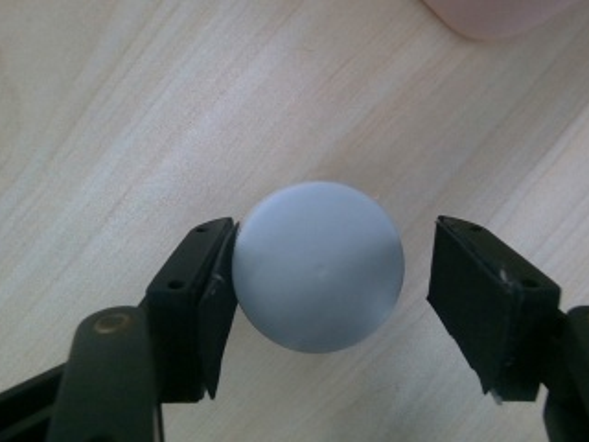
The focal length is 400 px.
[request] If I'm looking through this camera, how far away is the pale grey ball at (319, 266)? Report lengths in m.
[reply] Estimated at 0.090 m.
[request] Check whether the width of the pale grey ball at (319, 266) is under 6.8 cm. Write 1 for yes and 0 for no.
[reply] 1
